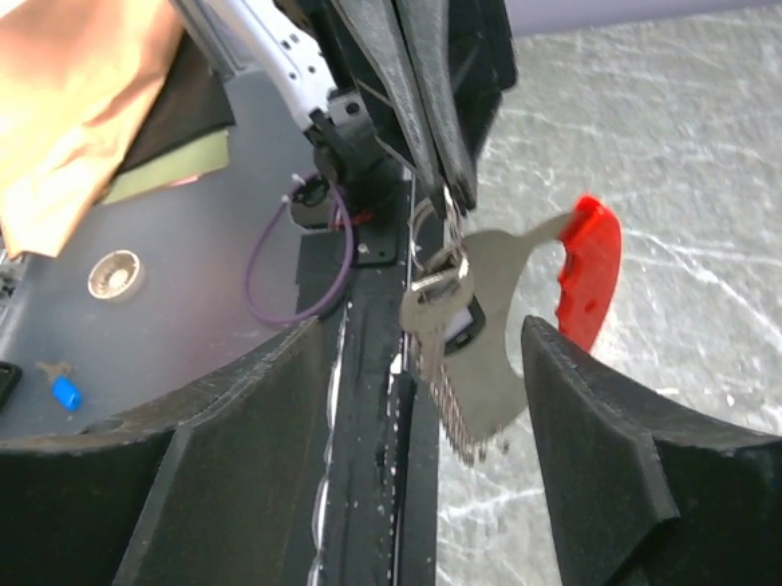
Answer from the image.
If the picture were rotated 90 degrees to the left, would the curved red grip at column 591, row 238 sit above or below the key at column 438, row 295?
above
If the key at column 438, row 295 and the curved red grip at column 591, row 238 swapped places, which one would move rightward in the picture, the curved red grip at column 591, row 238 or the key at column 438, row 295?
the key
